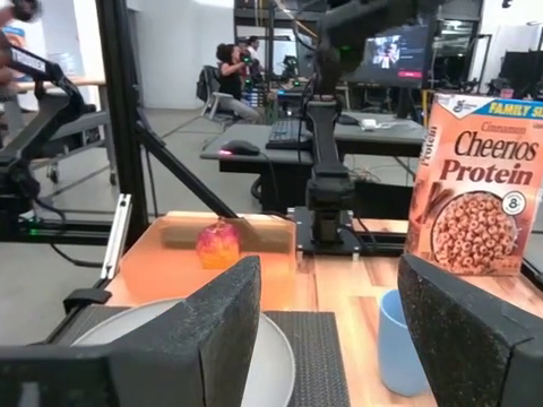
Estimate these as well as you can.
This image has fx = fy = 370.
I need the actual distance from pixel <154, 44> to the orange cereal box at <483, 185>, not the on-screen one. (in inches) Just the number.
215.8
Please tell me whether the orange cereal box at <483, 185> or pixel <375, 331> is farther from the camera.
orange cereal box at <483, 185>
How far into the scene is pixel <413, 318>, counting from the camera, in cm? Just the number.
9.2
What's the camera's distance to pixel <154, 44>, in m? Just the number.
5.211
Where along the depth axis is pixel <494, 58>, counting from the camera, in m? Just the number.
4.375
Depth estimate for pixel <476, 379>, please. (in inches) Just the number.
2.5
